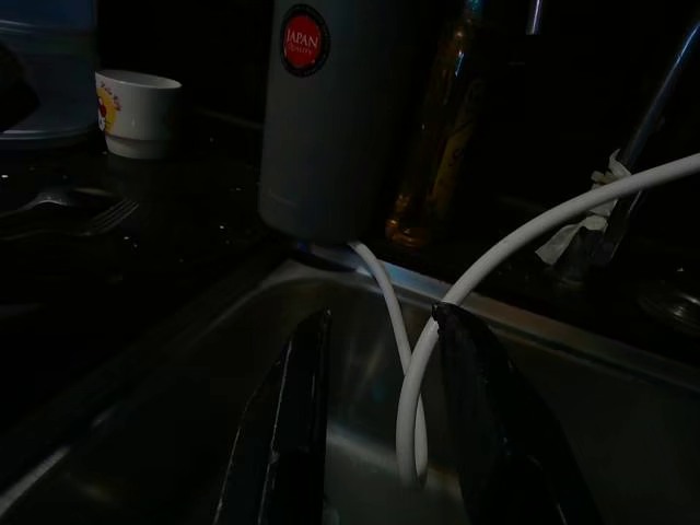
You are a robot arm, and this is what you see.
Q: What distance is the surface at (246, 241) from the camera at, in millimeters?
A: 371 millimeters
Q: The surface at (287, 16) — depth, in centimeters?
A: 33 centimeters
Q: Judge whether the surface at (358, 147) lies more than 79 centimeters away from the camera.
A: no
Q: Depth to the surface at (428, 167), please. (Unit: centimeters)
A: 39 centimeters
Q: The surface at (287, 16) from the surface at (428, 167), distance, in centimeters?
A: 17 centimeters
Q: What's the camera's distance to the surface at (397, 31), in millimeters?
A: 322 millimeters
